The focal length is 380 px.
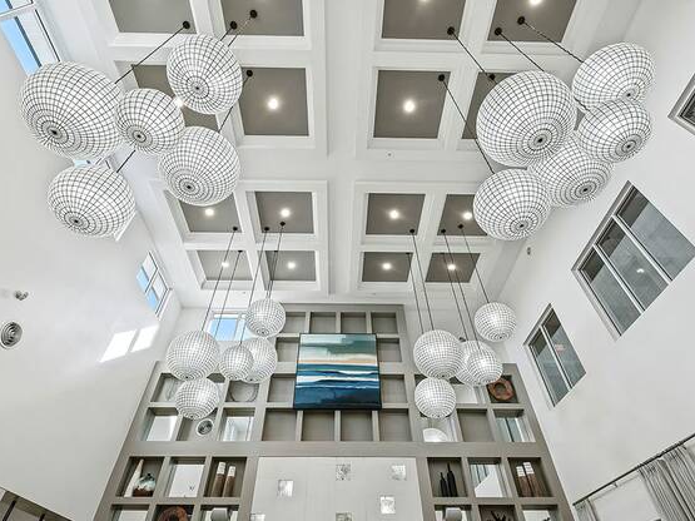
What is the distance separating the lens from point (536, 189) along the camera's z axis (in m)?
2.95

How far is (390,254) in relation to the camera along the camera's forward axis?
275 inches

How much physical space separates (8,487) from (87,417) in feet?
4.10

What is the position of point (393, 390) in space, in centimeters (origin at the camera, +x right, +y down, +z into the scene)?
(82, 230, 682)

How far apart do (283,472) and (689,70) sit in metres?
6.72

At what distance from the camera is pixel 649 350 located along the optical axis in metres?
4.06

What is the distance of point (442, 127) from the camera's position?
511cm

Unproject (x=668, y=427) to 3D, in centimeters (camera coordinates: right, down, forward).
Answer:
(312, 163, 378)

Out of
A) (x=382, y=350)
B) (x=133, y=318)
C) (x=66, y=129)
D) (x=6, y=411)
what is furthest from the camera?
(x=382, y=350)

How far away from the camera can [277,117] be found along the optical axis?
498cm

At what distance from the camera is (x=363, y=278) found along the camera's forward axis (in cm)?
747

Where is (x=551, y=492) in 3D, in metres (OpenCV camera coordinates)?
(2.94, 3.35, 5.58)

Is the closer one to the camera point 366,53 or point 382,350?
point 366,53

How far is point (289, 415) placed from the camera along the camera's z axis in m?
6.48

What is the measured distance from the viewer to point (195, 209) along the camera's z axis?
242 inches

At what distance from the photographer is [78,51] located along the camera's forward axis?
168 inches

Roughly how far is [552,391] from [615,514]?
1.81 metres

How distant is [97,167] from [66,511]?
445cm

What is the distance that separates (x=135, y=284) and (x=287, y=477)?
377cm

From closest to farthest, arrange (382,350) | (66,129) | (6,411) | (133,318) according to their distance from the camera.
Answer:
(66,129), (6,411), (133,318), (382,350)

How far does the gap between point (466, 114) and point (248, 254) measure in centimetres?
416

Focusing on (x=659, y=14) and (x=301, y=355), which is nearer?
(x=659, y=14)

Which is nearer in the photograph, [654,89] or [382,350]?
[654,89]
